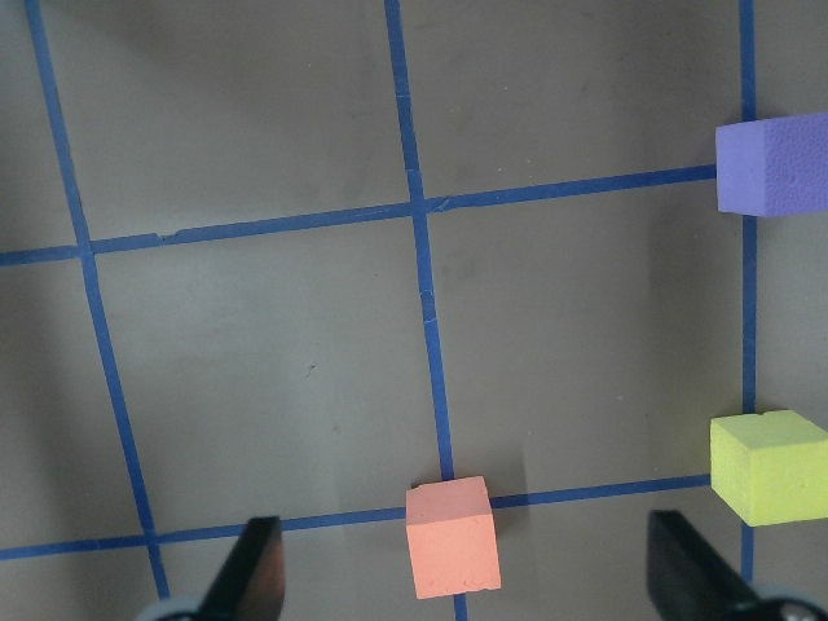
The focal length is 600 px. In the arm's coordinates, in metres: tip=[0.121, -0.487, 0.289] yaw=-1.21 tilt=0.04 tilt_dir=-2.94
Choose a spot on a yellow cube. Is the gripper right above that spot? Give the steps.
Yellow cube: pixel (769, 458)
Spot straight below the gripper: (435, 330)
Error right in the picture ~ 0.225 m
Error up in the picture ~ -0.084 m
Picture right, in the arm's axes = (cos(yaw), sin(yaw)) = (cos(-1.21), sin(-1.21)) = (0.353, -0.936)
Picture up, in the arm's axes = (-sin(yaw), cos(yaw)) = (0.936, 0.353)
Move = error right * picture right + error up * picture up = 0.225 * (0.353, -0.936) + (-0.084) * (0.936, 0.353) = (0.001, -0.240) m
Goal = tip + move = (0.121, -0.487) + (0.001, -0.240) = (0.122, -0.727) m
Distance to move = sqrt(0.001**2 + (-0.240)**2) = 0.240 m
Lined up (within 0.02 m)? 0.240 >= 0.02, so no
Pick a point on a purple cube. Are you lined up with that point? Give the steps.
Purple cube: pixel (771, 162)
Spot straight below the gripper: (435, 330)
Error right in the picture ~ 0.205 m
Error up in the picture ~ 0.112 m
Picture right, in the arm's axes = (cos(yaw), sin(yaw)) = (cos(-1.21), sin(-1.21)) = (0.353, -0.936)
Picture up, in the arm's axes = (-sin(yaw), cos(yaw)) = (0.936, 0.353)
Move = error right * picture right + error up * picture up = 0.205 * (0.353, -0.936) + 0.112 * (0.936, 0.353) = (0.177, -0.152) m
Goal = tip + move = (0.121, -0.487) + (0.177, -0.152) = (0.298, -0.639) m
Distance to move = sqrt(0.177**2 + (-0.152)**2) = 0.233 m
Lined up (within 0.02 m)? 0.233 >= 0.02, so no
